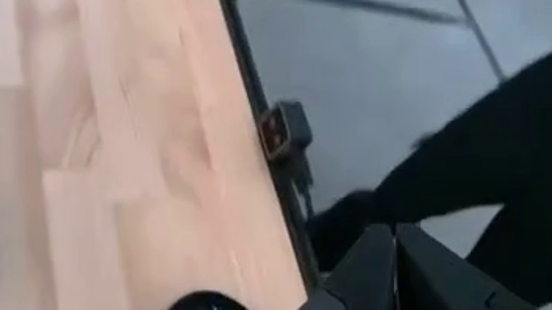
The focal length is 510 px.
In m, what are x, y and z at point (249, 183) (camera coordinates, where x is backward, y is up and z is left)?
(-0.492, -0.028, 0.024)

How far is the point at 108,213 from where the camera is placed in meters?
0.426

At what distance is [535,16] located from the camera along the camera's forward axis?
9.397 feet

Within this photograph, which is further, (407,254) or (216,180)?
(216,180)

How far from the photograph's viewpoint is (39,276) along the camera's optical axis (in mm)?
384

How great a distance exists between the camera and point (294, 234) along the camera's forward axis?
1.592 feet

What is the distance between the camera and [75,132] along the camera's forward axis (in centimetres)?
44.9

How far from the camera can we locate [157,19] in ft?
1.796

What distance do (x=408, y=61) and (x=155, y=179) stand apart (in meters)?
1.847

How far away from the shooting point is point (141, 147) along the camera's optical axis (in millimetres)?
467

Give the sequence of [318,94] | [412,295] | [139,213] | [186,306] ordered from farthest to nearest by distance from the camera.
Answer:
1. [318,94]
2. [139,213]
3. [186,306]
4. [412,295]

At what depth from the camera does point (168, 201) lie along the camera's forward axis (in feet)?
1.478

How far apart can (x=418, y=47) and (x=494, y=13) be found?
2.581ft

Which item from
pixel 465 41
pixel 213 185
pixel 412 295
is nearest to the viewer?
pixel 412 295

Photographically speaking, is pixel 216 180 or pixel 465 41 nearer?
pixel 216 180

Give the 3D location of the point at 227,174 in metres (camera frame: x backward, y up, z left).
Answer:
(-0.488, -0.019, 0.044)

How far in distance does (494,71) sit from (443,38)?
325mm

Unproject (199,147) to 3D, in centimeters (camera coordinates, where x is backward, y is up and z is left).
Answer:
(-49.1, 0.6, 7.0)

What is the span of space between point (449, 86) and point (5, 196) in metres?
2.033

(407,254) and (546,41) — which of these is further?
(546,41)

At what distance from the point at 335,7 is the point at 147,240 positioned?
72.17 inches

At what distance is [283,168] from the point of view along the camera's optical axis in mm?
495

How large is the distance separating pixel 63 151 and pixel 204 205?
0.120m
